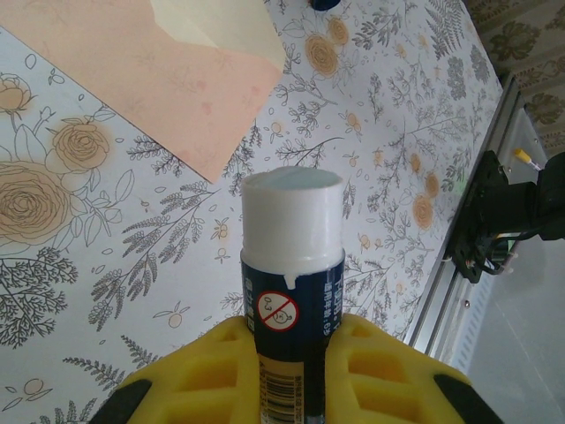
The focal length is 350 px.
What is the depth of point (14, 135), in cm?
17.3
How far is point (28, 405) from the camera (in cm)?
16.5
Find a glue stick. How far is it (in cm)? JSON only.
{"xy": [293, 255], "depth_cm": 7.1}
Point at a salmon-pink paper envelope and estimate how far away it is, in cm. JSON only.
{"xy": [189, 70], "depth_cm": 23.2}
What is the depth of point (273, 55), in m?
0.279
